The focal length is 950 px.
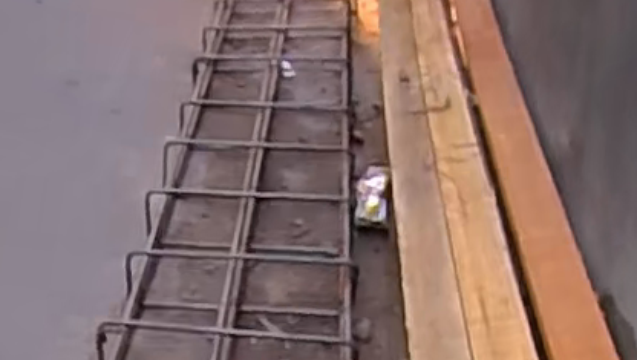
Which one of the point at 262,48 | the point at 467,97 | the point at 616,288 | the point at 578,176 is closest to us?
the point at 616,288

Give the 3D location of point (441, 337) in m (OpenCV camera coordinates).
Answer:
(0.109, 0.140, 0.847)

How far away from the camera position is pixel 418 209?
1.046 meters

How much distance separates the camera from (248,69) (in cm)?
158.2

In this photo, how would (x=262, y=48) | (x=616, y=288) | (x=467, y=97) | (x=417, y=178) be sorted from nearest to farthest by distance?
(x=616, y=288) < (x=417, y=178) < (x=467, y=97) < (x=262, y=48)

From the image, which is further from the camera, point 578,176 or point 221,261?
point 221,261

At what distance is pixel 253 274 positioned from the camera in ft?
3.612

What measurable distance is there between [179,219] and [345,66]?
0.422m

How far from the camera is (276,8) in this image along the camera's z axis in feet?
5.610

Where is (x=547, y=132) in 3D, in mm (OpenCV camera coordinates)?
(254, -52, 1043)

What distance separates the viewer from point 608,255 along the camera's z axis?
0.852m

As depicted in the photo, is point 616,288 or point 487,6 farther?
point 487,6

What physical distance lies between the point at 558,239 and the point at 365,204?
34.0 cm

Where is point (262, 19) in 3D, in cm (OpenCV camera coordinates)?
(-10.1, -29.1, 172.3)

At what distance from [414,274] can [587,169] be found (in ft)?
0.652

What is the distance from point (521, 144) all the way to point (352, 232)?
24.9 centimetres

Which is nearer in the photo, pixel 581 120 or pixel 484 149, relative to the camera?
pixel 581 120

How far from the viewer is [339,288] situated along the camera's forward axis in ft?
3.477

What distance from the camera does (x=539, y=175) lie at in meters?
1.025

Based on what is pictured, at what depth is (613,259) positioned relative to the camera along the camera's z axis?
840mm

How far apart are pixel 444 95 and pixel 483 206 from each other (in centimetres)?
24.1

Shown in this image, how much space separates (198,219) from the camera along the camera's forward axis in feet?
4.141

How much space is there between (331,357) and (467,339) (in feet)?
0.644
